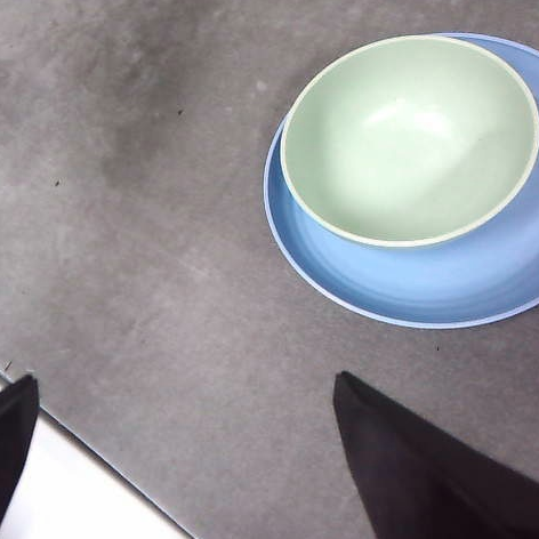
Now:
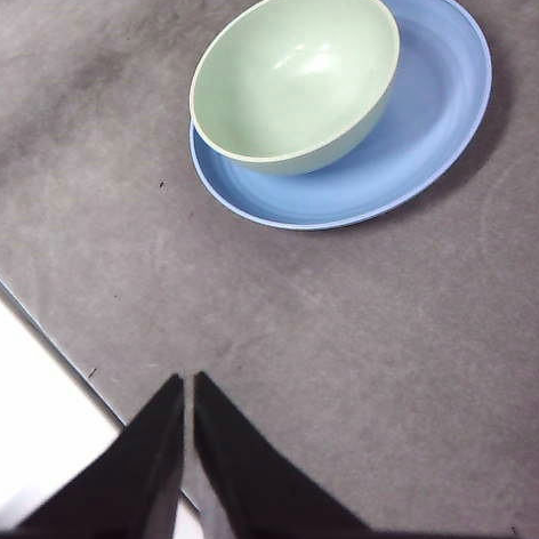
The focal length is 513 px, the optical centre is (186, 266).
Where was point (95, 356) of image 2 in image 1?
[8, 351]
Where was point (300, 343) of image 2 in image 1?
[193, 312]
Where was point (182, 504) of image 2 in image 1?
[102, 469]
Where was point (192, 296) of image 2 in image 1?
[95, 283]
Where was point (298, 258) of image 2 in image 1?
[185, 239]
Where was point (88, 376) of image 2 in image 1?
[4, 370]
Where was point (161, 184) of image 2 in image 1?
[56, 183]
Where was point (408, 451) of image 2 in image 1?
[285, 389]
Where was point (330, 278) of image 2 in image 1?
[213, 253]
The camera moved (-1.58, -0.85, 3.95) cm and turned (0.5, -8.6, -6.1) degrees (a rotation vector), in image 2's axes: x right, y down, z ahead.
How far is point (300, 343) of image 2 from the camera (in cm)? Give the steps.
In image 1: (193, 312)
Lens distortion: small
Without the rotation = (193, 312) rotated by (-0.5, 8.6, 6.1) degrees = (265, 322)
Shift in x = 265 - 300 = -35 px
Pixels from centre = 265 - 186 = 79 px
Depth = (focal length × move right - pixels from centre × move ahead) / shift = (513 × (-1.58) - 79 × 3.95) / (-35) = (-810.54 - 312.05) / (-35) = -1122.59 / (-35) = 32.1 cm
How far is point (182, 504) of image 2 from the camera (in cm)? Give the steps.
In image 1: (102, 469)
Lens distortion: small
Without the rotation = (102, 469) rotated by (-0.5, 8.6, 6.1) degrees = (158, 465)
Shift in y = 465 - 504 = -39 px
Pixels from centre = 465 - 266 = 199 px
Depth = (focal length × move down - pixels from centre × move ahead) / shift = (513 × (-0.85) - 199 × 3.95) / (-39) = (-436.05 - 786.05) / (-39) = -1222.1 / (-39) = 31.3 cm
